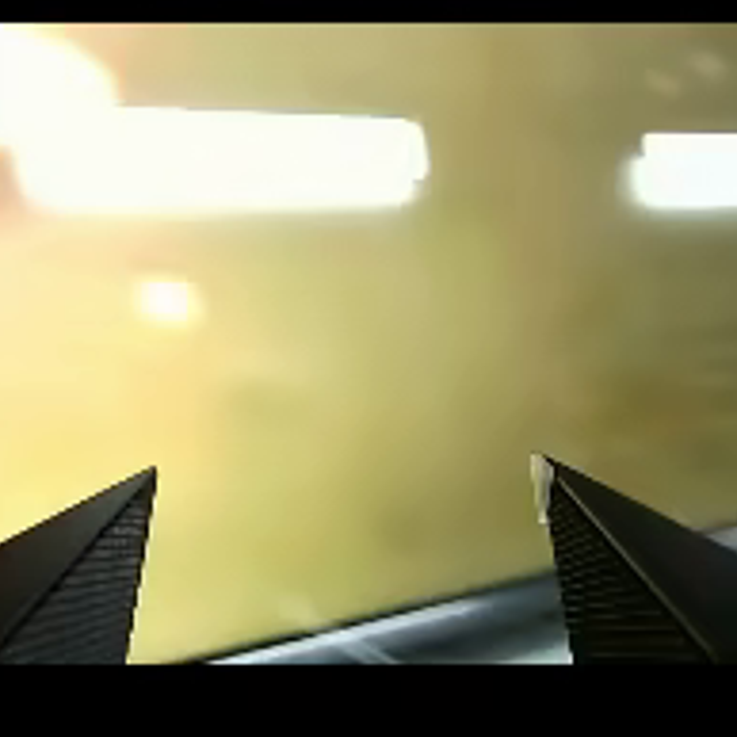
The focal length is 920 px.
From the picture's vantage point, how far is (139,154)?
0.326 m

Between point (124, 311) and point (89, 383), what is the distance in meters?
0.029

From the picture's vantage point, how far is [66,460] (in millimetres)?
319

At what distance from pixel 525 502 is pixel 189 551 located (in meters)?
0.150

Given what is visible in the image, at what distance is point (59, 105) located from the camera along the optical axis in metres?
0.314

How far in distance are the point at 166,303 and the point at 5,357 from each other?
5.8 centimetres

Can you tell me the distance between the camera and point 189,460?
0.338 metres

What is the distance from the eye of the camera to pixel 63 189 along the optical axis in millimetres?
315

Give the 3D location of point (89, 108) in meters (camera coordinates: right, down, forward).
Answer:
(-0.098, -0.091, 0.319)

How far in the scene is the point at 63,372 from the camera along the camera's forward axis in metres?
0.317

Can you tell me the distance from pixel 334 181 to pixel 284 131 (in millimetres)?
27

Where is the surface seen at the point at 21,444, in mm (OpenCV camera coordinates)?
(-119, 26, 312)

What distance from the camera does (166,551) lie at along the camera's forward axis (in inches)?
13.18

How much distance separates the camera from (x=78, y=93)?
0.317m

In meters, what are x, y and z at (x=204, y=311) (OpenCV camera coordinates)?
(-0.061, -0.021, 0.339)

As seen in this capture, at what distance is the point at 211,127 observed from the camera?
338mm

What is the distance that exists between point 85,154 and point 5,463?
11.1 cm

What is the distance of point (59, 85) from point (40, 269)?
0.210 feet
